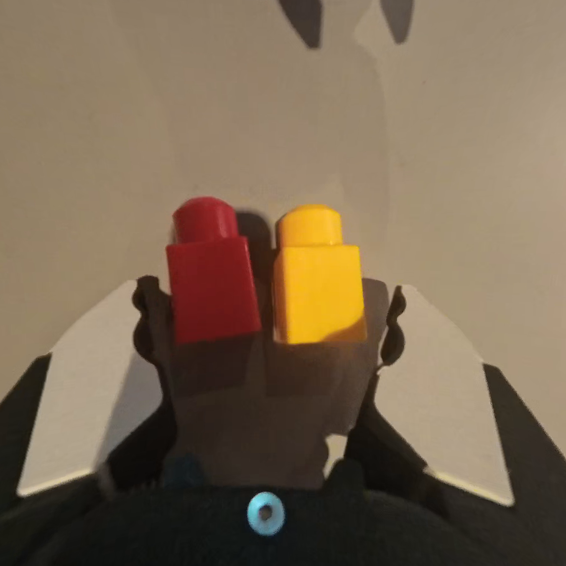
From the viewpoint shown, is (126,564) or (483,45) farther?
(483,45)

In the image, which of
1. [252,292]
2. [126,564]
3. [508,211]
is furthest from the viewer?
[508,211]

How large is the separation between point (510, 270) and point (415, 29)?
0.472ft

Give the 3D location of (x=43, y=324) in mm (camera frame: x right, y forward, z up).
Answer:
(-107, 131, -19)

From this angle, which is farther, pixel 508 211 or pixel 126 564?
pixel 508 211

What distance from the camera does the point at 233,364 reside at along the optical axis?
14.1 cm

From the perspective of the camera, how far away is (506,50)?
192 mm

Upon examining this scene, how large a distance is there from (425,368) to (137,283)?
0.100m

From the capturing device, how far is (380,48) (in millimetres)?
180

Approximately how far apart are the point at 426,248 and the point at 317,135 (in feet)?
0.268

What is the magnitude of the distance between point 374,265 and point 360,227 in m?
0.020

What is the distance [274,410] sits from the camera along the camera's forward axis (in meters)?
0.141

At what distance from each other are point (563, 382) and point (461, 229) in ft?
0.311

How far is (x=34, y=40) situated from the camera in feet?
0.498

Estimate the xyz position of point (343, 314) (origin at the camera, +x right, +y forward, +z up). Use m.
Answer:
(0.023, 0.121, -0.013)

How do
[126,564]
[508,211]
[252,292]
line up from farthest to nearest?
1. [508,211]
2. [252,292]
3. [126,564]

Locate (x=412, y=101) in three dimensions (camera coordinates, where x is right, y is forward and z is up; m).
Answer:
(0.070, 0.178, 0.097)

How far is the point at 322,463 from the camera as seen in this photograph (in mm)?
140

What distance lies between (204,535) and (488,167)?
20.8cm

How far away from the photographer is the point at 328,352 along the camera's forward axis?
149mm

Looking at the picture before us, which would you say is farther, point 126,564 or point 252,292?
point 252,292

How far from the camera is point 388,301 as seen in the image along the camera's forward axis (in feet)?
0.518

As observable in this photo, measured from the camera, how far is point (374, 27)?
18.2 cm
